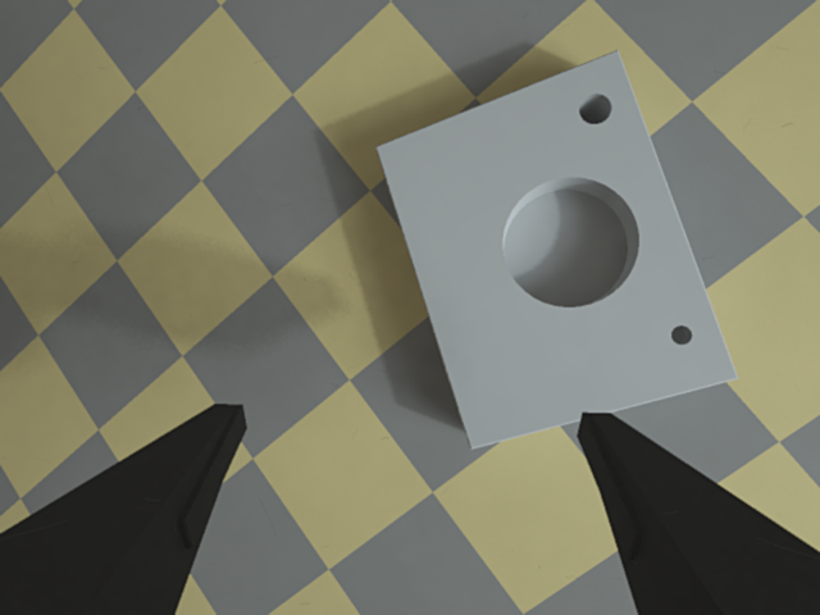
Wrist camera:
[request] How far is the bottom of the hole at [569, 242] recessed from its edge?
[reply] 1.5cm
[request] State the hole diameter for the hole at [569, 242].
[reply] 3.9cm
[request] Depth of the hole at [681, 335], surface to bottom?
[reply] 0.6cm
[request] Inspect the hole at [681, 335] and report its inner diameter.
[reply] 0.6cm
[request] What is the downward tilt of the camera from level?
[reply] 78°
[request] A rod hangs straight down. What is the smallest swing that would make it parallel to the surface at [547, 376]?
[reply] 90°
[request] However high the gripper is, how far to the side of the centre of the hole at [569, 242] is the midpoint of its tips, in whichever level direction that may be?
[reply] 6.1cm
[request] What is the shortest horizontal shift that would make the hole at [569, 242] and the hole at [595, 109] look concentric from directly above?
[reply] 4.0cm
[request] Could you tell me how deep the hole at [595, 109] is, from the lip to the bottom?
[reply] 1.7cm
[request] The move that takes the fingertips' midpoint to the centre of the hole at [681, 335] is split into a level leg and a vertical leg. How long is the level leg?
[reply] 7.3cm
